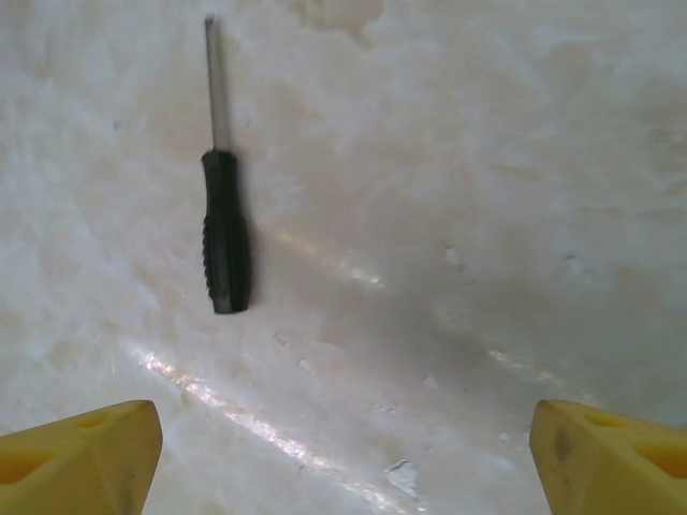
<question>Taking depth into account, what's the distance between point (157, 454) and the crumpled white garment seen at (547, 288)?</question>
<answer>The camera can't see the crumpled white garment from here.</answer>
